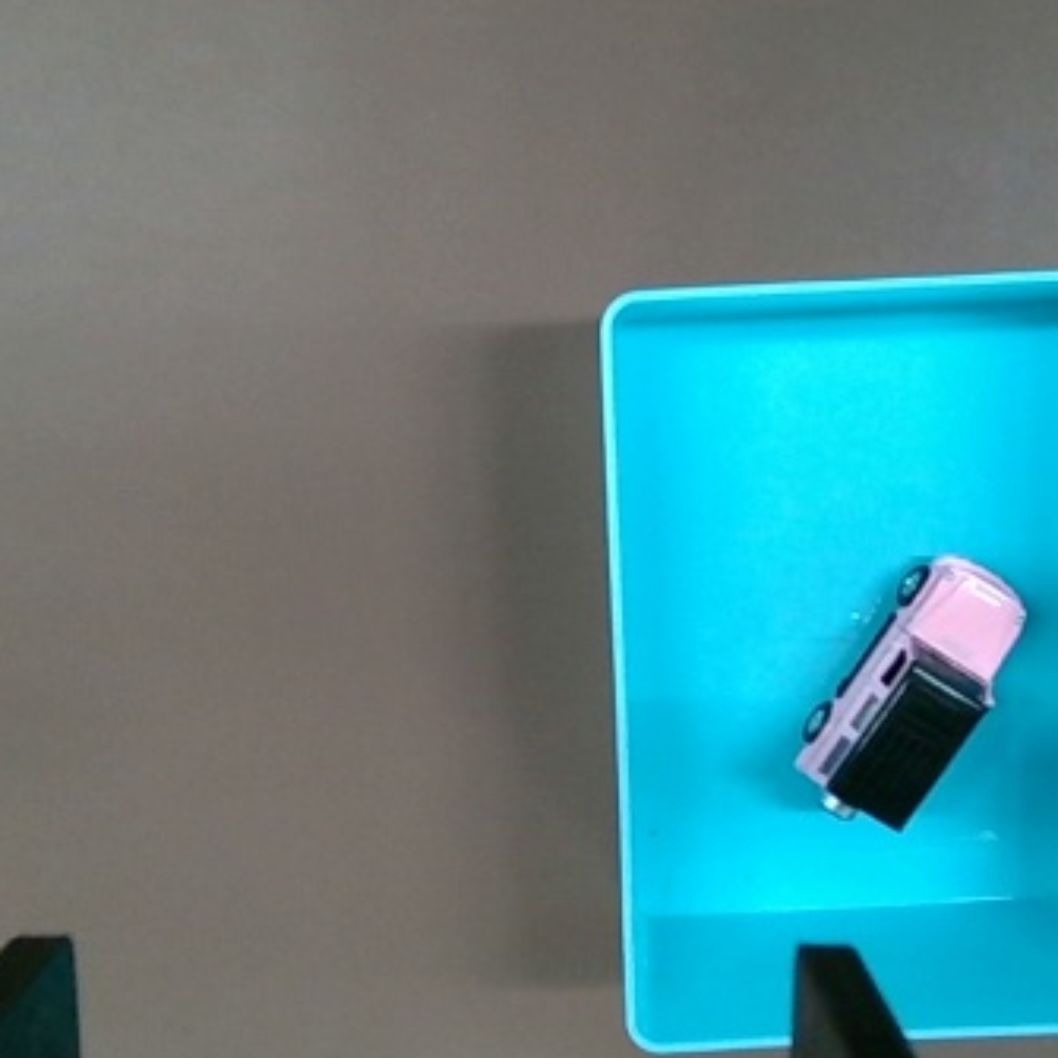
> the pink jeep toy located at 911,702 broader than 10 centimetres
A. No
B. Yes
A. No
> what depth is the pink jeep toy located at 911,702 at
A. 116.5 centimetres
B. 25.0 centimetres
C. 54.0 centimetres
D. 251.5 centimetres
C. 54.0 centimetres
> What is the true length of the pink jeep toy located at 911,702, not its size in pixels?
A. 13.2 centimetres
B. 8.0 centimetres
A. 13.2 centimetres
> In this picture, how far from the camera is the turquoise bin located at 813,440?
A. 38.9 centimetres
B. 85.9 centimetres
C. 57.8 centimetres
C. 57.8 centimetres
